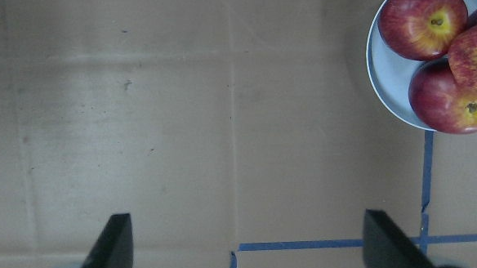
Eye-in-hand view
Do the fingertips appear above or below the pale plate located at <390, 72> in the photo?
below
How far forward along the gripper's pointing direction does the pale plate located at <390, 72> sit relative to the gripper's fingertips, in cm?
27.4
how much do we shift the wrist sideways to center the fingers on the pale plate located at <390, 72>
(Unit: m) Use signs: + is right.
+0.181
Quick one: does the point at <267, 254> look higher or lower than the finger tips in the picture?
lower
